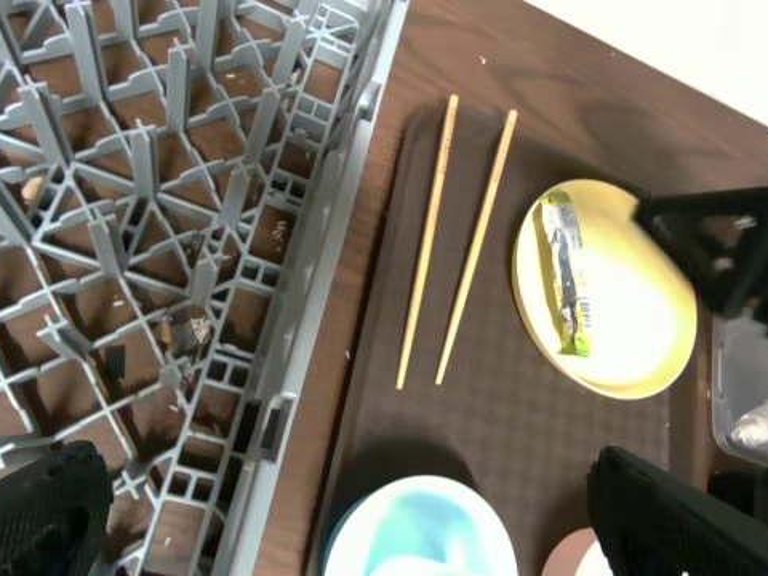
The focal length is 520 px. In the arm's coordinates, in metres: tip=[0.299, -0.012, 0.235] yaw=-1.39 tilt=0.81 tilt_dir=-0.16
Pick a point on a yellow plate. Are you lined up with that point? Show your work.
Yellow plate: pixel (637, 287)
Going straight down, the gripper lands at: (211, 454)
Error right in the picture ~ 0.350 m
Error up in the picture ~ 0.140 m
Picture right, in the arm's axes = (cos(yaw), sin(yaw)) = (cos(-1.39), sin(-1.39)) = (0.180, -0.984)
Picture up, in the arm's axes = (-sin(yaw), cos(yaw)) = (0.984, 0.180)
Move = error right * picture right + error up * picture up = 0.350 * (0.180, -0.984) + 0.140 * (0.984, 0.180) = (0.201, -0.319) m
Goal = tip + move = (0.299, -0.012) + (0.201, -0.319) = (0.500, -0.331) m
Length of the move = sqrt(0.201**2 + (-0.319)**2) = 0.377 m
Lined up (within 0.02 m)? 0.377 >= 0.02, so no
